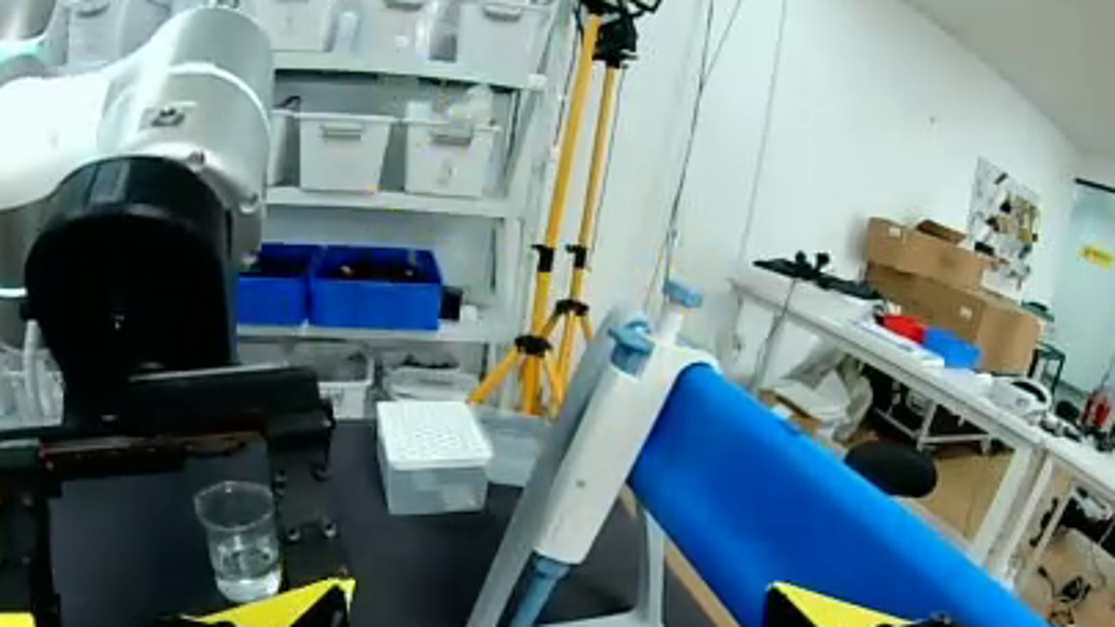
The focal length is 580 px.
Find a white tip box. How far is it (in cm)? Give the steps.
Location: (433, 449)
Edge pixels: (378, 457), (491, 457)
Size in pixels = 491 - 378 = 113 px
True size ≈ 11.0 cm
Depth = focal length · true size / size in pixels = 580 · 11.0 / 113 = 56.5 cm
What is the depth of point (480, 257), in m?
2.33
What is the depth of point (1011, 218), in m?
3.29
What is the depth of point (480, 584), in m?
0.48
